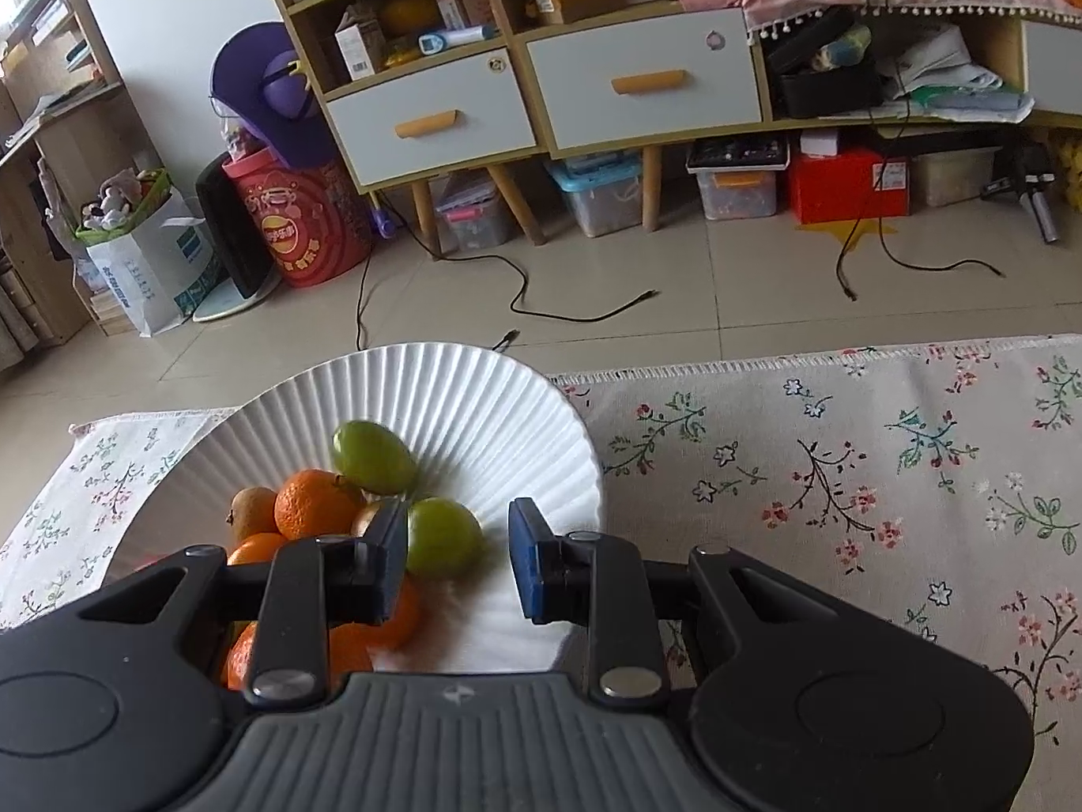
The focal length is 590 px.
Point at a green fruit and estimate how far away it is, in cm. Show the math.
Location: (446, 537)
Edges: (446, 579), (449, 499)
Apparent size = sqrt((449 - 446)^2 + (579 - 499)^2) = 80 px
Real size ≈ 2.6 cm
Distance from the camera = focal length * real size / apparent size = 590 * 2.6 / 80 = 19.2 cm
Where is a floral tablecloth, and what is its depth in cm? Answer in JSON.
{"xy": [856, 470], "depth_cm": 18.1}
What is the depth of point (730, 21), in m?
0.709
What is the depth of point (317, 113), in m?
1.110
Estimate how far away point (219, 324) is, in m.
1.378
